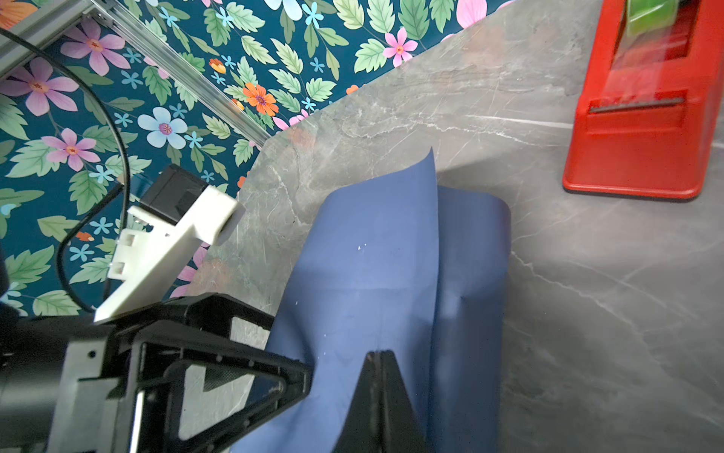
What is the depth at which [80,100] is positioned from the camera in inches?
18.96

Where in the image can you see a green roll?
[651, 15]

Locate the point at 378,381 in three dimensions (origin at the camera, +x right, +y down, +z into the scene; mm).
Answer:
(0, 46, 77)

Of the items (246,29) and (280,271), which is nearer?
(280,271)

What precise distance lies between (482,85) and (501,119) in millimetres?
64

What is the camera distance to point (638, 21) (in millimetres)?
140

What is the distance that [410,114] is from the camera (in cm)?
33.9

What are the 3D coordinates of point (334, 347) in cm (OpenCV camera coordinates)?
(-2.4, 6.6, 13.8)

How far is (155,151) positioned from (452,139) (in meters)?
0.65

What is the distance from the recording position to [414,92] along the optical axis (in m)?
0.36

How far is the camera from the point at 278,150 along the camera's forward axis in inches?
23.24

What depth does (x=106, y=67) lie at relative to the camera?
1.680ft

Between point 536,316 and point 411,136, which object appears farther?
point 411,136

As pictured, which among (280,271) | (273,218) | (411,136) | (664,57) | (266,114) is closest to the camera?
(664,57)

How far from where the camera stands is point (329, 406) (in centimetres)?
12.4

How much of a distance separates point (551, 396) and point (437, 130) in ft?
0.80

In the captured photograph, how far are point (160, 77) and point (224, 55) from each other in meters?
0.17

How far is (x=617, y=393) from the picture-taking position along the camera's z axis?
0.401 ft
